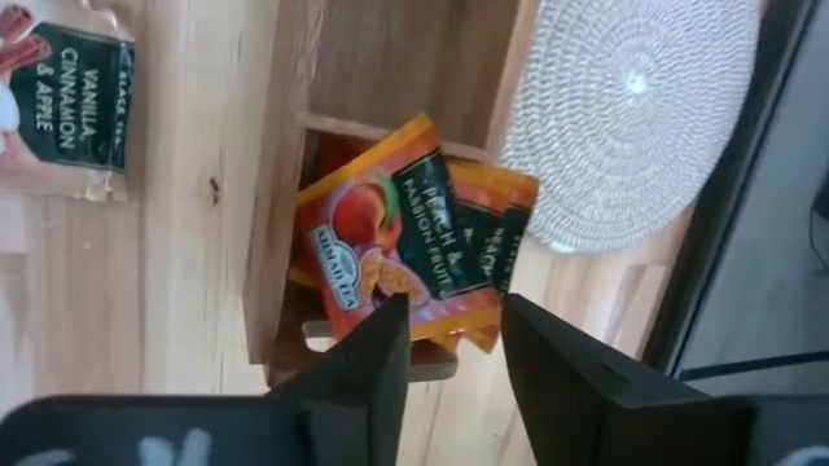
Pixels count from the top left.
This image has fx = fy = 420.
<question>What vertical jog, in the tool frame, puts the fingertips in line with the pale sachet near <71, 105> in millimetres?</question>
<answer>48 mm up</answer>
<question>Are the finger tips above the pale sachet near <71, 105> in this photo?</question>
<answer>no</answer>
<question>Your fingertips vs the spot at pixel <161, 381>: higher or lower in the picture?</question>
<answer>higher</answer>
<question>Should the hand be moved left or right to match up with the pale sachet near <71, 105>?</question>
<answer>left</answer>
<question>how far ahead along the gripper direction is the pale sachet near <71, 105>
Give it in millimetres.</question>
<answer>46 mm</answer>
